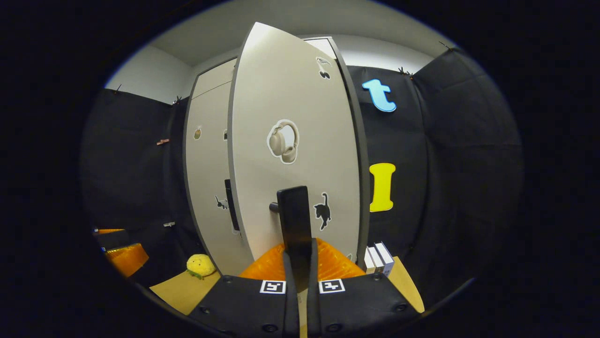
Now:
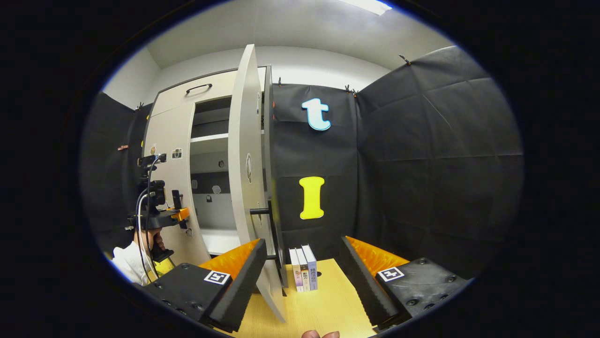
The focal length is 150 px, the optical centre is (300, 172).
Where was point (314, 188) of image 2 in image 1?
[385, 175]
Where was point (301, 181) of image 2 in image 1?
[371, 168]
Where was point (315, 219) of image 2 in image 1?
[384, 212]
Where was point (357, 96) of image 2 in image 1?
[413, 78]
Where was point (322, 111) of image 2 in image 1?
[385, 93]
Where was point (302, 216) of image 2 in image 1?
[371, 208]
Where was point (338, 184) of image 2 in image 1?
[408, 172]
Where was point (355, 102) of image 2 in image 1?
[413, 84]
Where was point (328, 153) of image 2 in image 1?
[398, 137]
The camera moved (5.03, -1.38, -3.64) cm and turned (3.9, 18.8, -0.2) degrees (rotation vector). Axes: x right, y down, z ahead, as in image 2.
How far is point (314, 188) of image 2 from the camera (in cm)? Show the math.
In image 1: (385, 175)
Lens distortion: too large to triangulate
Depth ~ 39.0 cm
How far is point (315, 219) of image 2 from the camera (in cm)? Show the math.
In image 1: (384, 212)
Lens distortion: too large to triangulate
Depth ~ 38.3 cm
